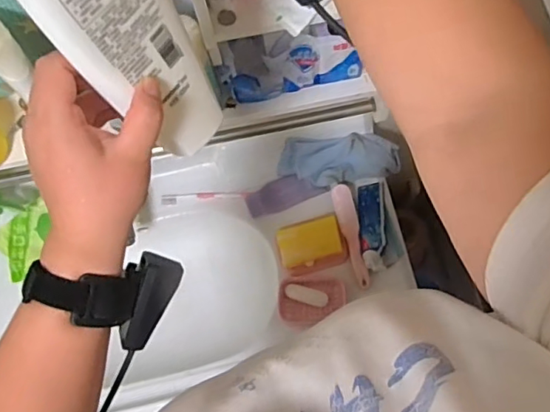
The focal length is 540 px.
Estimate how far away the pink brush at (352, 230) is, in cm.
99.4
